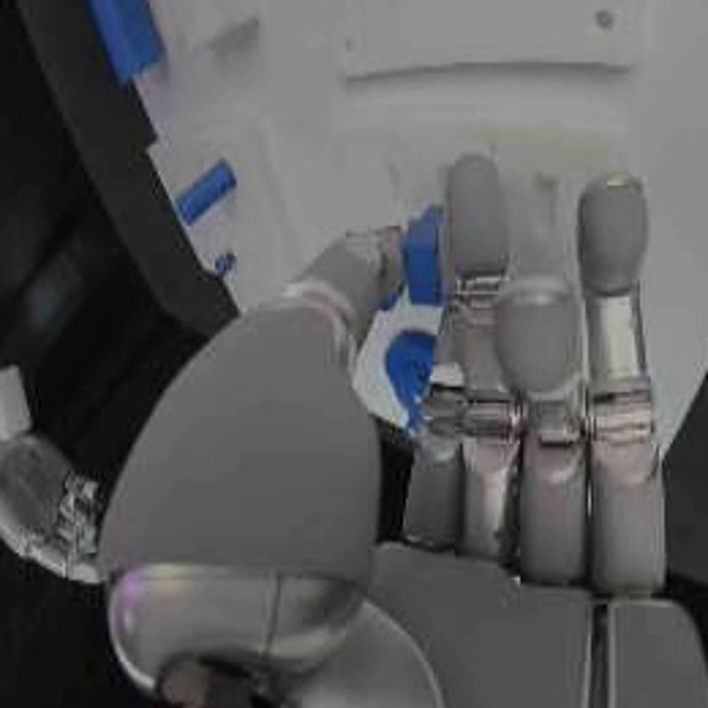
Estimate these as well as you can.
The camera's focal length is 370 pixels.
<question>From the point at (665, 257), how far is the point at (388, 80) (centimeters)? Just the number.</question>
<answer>11.7</answer>
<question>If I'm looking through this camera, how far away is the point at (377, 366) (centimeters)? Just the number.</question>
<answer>26.2</answer>
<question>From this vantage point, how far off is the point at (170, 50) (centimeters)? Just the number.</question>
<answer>19.1</answer>
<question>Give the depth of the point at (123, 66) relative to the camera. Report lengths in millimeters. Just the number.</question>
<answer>179</answer>
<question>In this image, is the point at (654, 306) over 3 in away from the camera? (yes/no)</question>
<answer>yes</answer>
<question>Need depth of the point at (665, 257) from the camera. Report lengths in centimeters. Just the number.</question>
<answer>10.0</answer>
